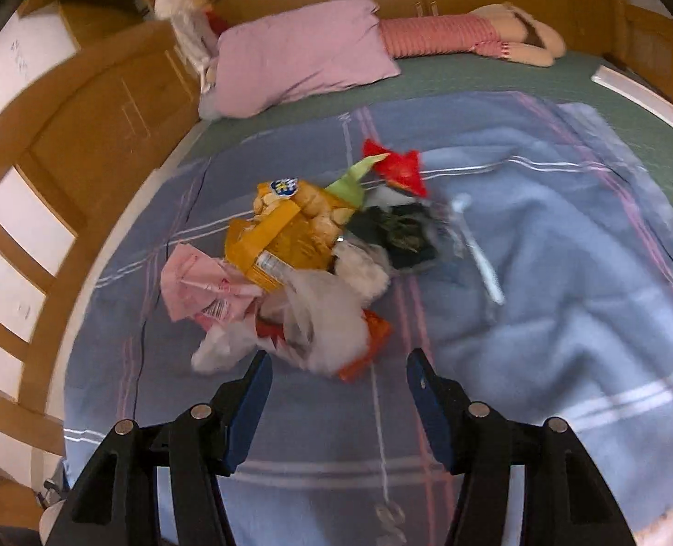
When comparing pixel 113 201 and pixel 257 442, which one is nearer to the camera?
pixel 257 442

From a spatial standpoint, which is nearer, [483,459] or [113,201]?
[483,459]

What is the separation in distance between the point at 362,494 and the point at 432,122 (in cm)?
48.7

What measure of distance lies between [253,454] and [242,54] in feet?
2.881

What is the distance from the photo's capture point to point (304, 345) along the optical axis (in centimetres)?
16.4

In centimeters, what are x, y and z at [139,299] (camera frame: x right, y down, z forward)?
(-29.4, 3.6, 35.0)

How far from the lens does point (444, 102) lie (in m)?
0.432

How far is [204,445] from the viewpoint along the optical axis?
6.1 centimetres

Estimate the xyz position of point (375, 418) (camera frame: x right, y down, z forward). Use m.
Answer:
(0.028, 0.107, 0.189)

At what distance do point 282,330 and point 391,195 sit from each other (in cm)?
15.8

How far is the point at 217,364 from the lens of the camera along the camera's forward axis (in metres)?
0.173

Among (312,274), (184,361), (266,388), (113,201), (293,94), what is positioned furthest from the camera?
(293,94)

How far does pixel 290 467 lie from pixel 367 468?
60mm

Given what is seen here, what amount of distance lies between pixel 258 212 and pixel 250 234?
50 millimetres

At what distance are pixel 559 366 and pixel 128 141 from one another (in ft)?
2.873

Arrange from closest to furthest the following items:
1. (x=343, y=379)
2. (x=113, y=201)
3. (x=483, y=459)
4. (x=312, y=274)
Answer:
(x=483, y=459) → (x=312, y=274) → (x=343, y=379) → (x=113, y=201)

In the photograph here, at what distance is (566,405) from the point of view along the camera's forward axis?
140 mm

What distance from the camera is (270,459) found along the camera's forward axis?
188mm

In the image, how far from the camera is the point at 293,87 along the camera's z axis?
593 millimetres

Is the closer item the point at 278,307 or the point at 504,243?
the point at 278,307

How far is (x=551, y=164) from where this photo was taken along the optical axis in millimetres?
277

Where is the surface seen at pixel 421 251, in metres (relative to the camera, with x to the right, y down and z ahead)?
(0.065, -0.017, 0.212)

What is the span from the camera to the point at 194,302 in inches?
8.94
